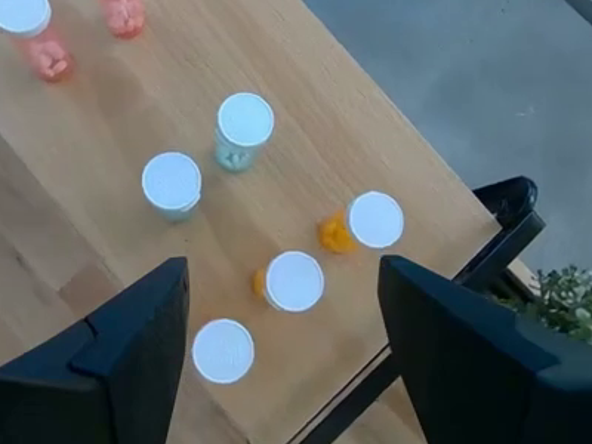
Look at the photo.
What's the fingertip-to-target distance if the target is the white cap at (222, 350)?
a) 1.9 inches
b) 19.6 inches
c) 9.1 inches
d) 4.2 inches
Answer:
d
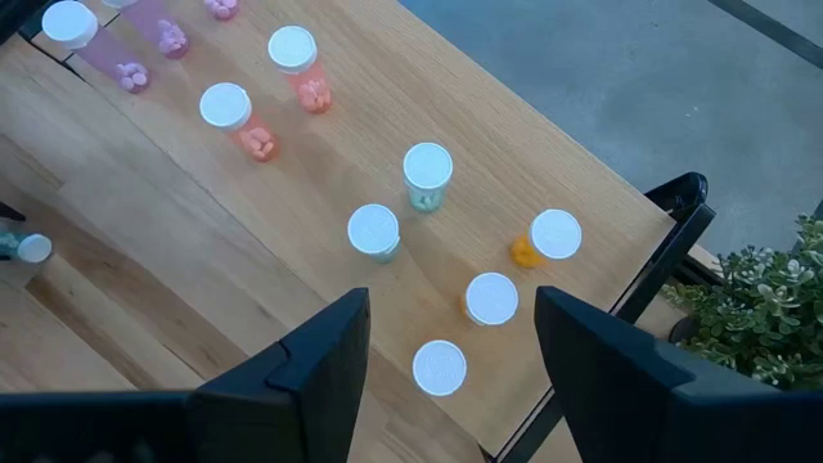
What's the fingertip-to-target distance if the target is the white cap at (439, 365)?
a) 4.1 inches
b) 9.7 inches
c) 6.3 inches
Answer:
a
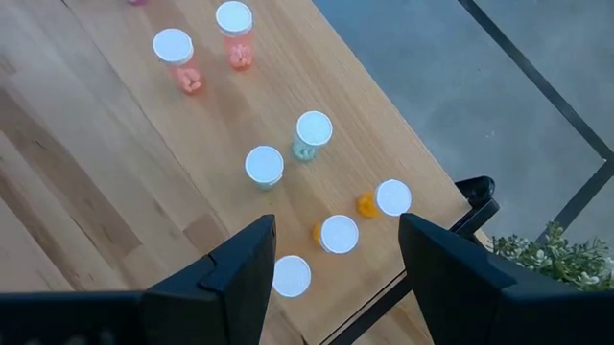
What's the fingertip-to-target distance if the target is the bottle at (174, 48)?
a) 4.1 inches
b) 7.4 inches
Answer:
b
